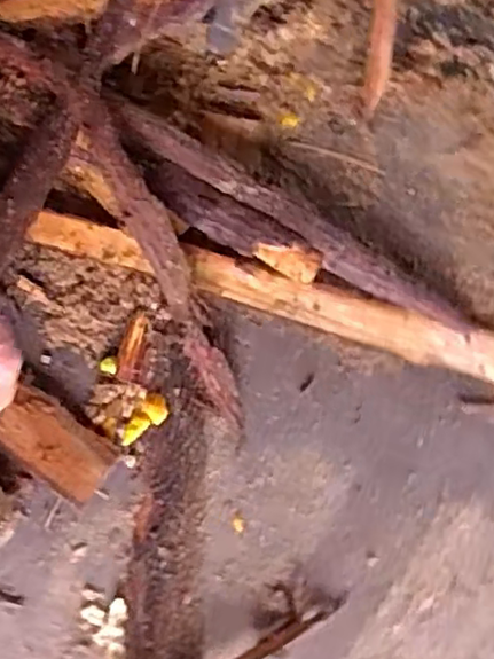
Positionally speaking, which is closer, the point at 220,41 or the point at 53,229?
the point at 53,229

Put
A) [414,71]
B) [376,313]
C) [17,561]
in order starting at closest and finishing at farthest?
[17,561] → [376,313] → [414,71]

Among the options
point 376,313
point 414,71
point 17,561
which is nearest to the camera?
point 17,561

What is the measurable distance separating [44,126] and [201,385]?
0.524 meters

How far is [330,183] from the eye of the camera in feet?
4.650

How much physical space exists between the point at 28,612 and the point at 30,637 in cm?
3.6

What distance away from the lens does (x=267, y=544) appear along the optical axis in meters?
1.291

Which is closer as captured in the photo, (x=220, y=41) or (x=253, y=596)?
(x=253, y=596)

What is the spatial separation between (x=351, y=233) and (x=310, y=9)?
0.495 m

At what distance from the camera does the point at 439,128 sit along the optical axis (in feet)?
4.947

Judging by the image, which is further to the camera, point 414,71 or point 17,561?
point 414,71

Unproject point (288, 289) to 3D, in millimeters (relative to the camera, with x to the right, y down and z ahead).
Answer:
(69, -75, 1350)

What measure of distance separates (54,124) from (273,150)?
409mm

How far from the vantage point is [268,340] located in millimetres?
1348

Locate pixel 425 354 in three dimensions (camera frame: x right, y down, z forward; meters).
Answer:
(0.305, 0.038, 1.368)

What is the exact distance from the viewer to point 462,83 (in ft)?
5.034

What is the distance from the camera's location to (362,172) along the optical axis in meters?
1.437

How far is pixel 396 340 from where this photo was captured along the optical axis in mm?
1365

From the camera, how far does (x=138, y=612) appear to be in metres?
1.230

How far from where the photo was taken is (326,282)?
1364 millimetres

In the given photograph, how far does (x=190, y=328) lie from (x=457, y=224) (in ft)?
1.804

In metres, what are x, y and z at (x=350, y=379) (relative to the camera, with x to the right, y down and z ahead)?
(0.175, 0.082, 1.362)

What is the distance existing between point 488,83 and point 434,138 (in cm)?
17.6
